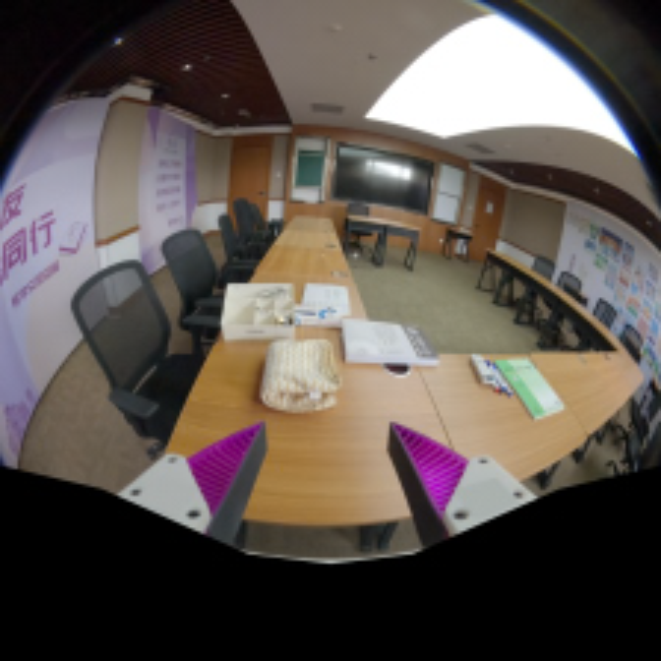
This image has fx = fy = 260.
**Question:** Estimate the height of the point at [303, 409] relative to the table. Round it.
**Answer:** 2 cm

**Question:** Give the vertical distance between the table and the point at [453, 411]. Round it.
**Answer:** 0 cm

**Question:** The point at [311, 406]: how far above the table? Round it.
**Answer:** 2 cm

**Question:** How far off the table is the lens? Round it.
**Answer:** 44 cm

